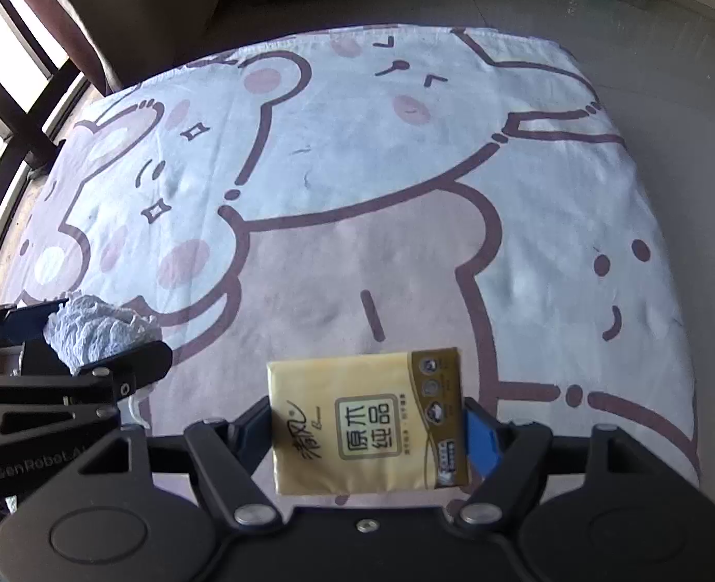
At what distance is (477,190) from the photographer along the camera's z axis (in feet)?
0.882

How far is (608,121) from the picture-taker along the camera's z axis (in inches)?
11.45

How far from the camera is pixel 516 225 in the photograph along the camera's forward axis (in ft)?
0.830

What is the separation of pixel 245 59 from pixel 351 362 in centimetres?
41.8

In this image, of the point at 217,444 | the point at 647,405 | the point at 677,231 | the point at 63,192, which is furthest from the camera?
the point at 677,231

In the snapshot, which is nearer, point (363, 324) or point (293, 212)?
point (363, 324)

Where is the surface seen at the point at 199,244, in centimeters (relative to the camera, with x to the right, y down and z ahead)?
(-12.5, -3.8, 28.5)

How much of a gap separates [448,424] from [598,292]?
17.6 cm

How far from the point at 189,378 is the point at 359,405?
16.8 cm

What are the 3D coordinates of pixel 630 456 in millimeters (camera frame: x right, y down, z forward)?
(62, 37, 66)

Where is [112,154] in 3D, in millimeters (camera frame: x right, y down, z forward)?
(-292, -164, 371)

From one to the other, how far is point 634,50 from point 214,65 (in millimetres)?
917

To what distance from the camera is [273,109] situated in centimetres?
34.2

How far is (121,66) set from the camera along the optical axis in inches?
17.85

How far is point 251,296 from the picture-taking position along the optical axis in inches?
10.18

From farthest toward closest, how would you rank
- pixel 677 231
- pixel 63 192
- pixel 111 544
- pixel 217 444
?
1. pixel 677 231
2. pixel 63 192
3. pixel 217 444
4. pixel 111 544

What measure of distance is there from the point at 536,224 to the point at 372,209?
0.390 feet

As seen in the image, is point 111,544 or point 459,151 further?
point 459,151

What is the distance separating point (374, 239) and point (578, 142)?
0.670 feet

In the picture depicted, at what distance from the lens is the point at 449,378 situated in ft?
0.403

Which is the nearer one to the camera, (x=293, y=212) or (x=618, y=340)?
(x=618, y=340)

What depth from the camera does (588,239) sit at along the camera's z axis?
24.1cm

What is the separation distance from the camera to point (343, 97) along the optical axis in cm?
33.3
